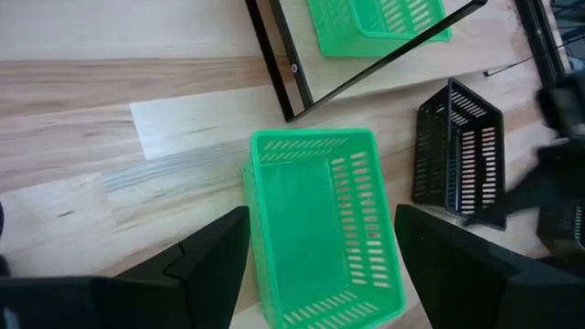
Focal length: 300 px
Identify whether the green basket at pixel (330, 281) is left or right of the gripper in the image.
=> Easy: right.
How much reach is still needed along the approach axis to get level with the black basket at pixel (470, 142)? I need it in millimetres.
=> 276 millimetres forward.
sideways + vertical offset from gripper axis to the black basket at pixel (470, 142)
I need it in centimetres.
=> You'd move 21.7 centimetres right and 4.4 centimetres down.
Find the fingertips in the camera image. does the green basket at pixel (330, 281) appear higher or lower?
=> In the camera image, the green basket at pixel (330, 281) appears lower than the fingertips.
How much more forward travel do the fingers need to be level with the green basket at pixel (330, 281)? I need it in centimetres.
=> Approximately 12.7 centimetres.
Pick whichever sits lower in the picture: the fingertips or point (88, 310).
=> In the picture, point (88, 310) appears lower than the fingertips.
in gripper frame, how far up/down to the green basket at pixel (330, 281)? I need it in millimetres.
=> Move 139 millimetres down.
